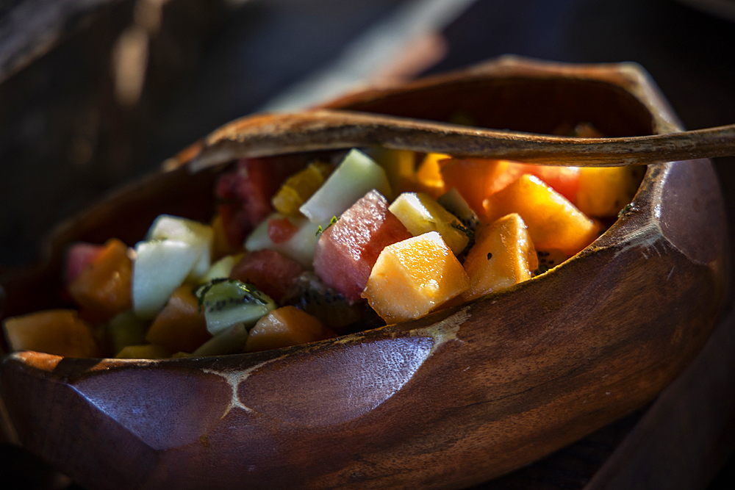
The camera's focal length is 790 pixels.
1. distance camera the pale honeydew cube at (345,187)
21.3cm
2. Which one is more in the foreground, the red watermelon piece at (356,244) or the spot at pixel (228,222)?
the red watermelon piece at (356,244)
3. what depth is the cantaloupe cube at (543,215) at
19.4cm
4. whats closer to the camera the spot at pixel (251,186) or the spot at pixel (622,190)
the spot at pixel (622,190)
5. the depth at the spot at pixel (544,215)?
19.4cm
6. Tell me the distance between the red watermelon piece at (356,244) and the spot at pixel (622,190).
6.9cm
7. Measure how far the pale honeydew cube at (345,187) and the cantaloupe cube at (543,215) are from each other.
5.3cm
